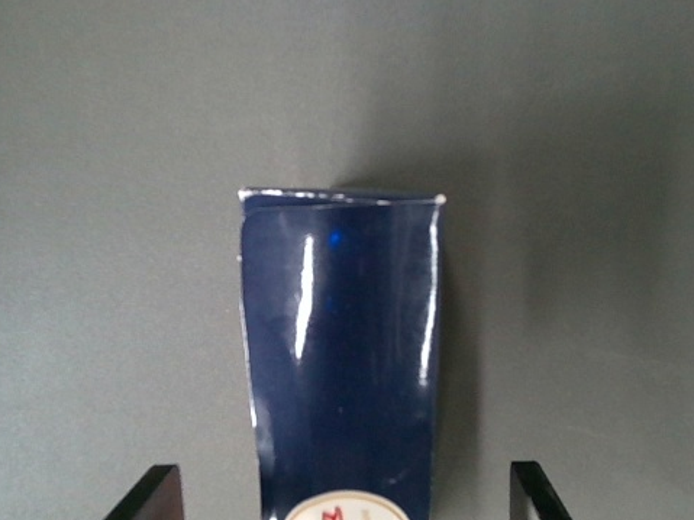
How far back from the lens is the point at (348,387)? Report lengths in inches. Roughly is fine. 4 inches
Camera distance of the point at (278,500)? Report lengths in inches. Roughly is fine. 5 inches
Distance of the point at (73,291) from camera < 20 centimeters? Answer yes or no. No
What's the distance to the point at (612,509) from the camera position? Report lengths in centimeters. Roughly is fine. 23 centimeters
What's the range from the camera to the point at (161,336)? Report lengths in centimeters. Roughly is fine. 25 centimeters
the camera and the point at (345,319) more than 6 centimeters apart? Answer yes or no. Yes
